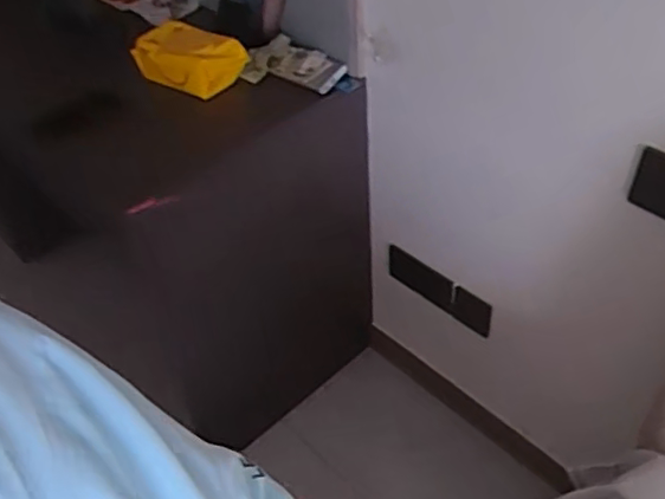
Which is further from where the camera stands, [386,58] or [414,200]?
[414,200]

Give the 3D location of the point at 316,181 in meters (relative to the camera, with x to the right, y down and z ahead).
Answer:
(-0.033, -0.139, 1.440)

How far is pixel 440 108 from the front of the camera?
3.902 feet

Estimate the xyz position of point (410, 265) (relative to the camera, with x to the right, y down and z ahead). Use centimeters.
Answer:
(16.1, 3.3, 146.3)

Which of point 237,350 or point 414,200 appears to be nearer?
point 414,200

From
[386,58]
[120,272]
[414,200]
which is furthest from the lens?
[120,272]

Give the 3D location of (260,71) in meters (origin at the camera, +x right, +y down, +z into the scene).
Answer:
(-0.127, -0.317, 1.251)

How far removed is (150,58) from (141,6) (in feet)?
1.177

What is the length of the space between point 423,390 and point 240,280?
0.498m

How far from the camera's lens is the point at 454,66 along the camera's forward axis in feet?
3.604

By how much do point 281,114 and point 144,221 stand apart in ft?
1.464

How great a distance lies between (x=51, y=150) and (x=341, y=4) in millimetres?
633

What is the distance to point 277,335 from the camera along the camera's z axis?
5.668ft

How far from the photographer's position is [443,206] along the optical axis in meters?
1.340

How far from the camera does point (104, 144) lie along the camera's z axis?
1310 mm

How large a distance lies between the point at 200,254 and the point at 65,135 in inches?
16.34

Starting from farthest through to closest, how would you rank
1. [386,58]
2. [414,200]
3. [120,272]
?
[120,272]
[414,200]
[386,58]

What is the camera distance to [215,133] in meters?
1.376

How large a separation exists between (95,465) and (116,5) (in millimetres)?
1514

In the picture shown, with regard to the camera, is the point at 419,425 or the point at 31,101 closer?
the point at 31,101

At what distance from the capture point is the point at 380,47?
46.33 inches

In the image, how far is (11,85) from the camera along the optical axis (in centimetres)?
146.6

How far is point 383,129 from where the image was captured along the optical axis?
1.319 m
